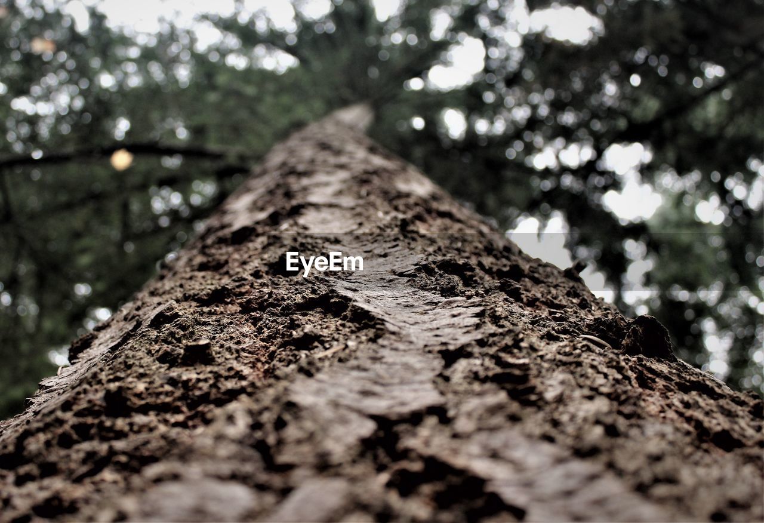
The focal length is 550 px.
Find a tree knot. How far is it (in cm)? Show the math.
Location: (648, 338)
Endpoints: (627, 329), (675, 356)
Span in pixels = √((675 − 627)² + (356 − 329)²) = 55 px
Real span ≈ 3.5 cm
Depth = focal length × real span / span in pixels = 550 × 3.5 / 55 = 35.0 cm
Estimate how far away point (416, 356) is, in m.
0.30
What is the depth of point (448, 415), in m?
0.26
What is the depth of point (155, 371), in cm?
32.0
